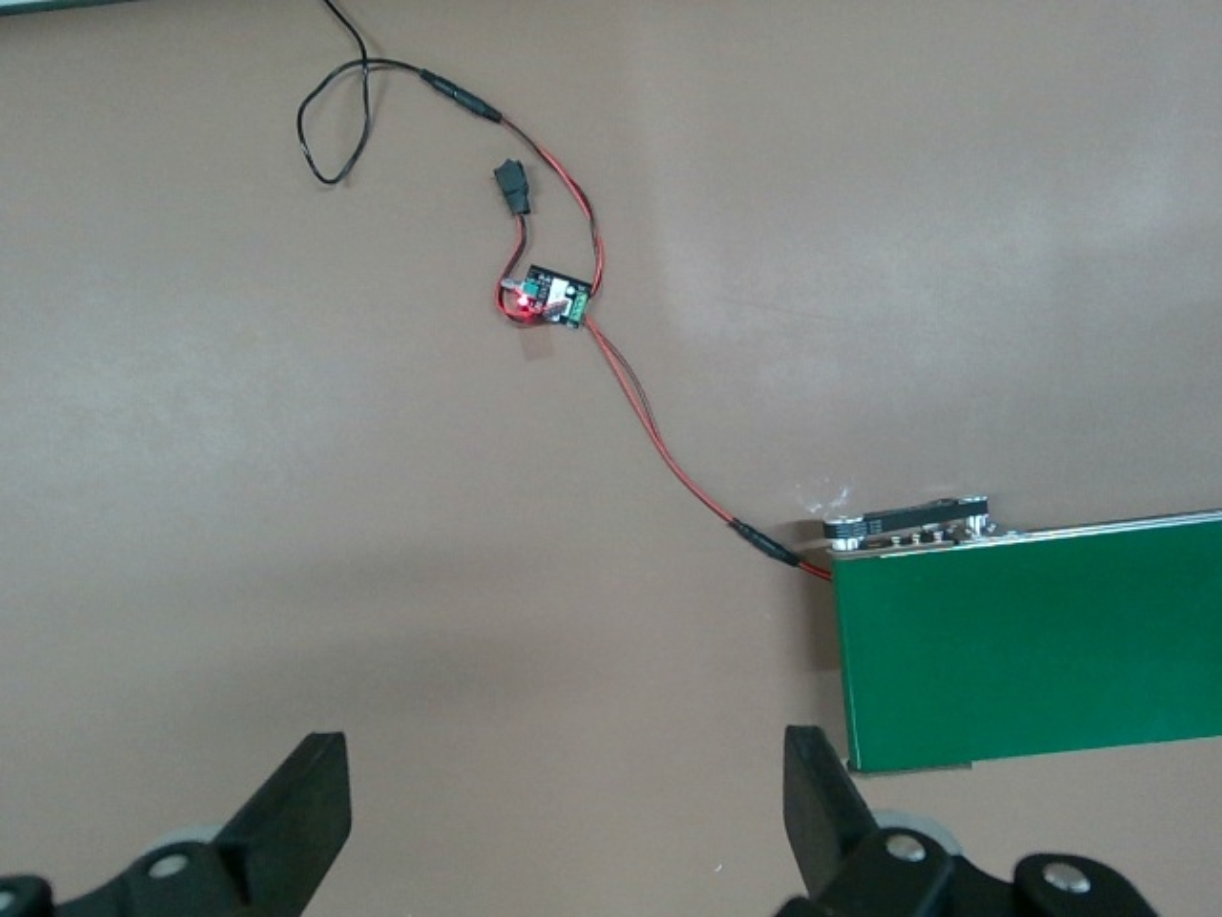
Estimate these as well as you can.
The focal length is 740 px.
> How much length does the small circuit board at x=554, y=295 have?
Best guess, 51 millimetres.
